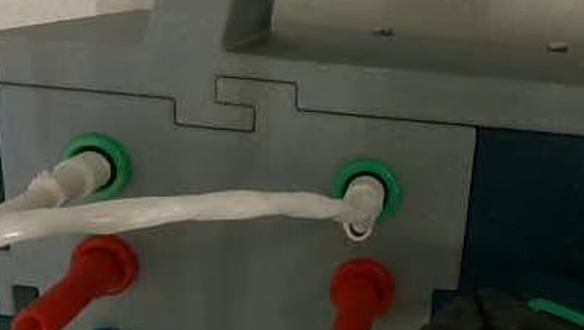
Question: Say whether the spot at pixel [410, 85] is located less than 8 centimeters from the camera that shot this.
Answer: No.

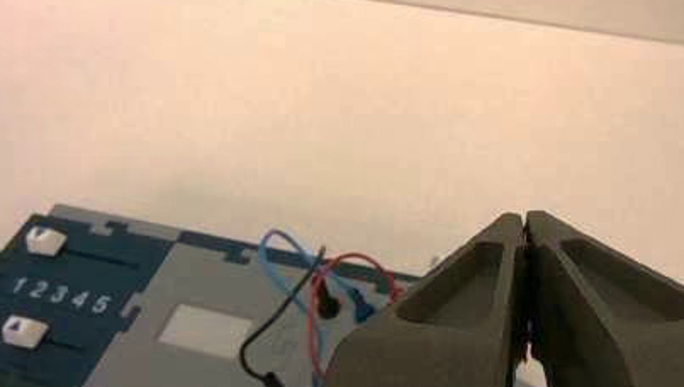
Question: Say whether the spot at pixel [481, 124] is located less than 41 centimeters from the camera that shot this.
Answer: No.

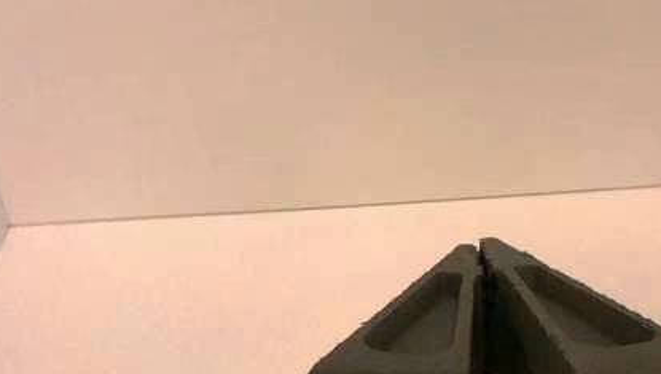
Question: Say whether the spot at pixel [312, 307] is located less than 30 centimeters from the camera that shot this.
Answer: No.

